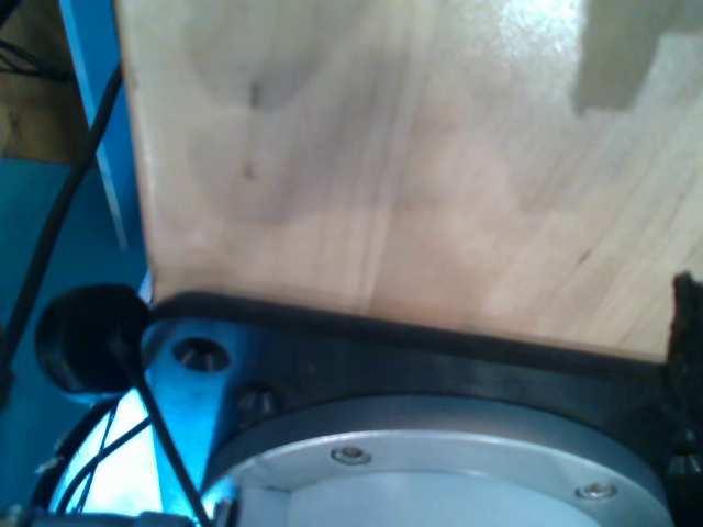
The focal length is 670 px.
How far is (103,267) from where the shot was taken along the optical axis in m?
1.04

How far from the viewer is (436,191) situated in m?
0.11

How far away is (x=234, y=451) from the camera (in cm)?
14.6

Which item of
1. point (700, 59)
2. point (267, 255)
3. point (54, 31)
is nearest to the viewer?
point (700, 59)

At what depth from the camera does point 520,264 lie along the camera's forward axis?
117 millimetres

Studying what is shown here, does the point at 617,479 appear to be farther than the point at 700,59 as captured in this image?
Yes

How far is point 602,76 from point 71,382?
112mm

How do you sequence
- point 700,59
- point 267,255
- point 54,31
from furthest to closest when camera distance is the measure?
point 54,31, point 267,255, point 700,59

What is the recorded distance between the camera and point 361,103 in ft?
0.32

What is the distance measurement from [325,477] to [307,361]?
0.03 m

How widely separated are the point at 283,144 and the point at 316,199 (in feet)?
0.04

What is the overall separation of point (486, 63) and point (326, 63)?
2.2 centimetres

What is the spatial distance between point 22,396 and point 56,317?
0.82 meters

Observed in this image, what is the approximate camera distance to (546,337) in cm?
13.0

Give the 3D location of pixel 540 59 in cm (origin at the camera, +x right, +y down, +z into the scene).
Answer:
(2.6, -2.8, 9.1)

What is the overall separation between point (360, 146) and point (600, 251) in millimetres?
45

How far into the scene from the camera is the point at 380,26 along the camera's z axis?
0.09 metres

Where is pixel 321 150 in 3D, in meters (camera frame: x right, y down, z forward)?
(-0.004, -0.018, 0.103)

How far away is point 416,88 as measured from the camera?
0.311 ft

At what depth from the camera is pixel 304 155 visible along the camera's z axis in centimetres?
10.4

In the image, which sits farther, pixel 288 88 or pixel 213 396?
pixel 213 396

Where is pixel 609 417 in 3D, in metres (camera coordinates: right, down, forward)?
(0.053, 0.031, 0.139)

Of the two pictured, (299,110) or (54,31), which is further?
(54,31)
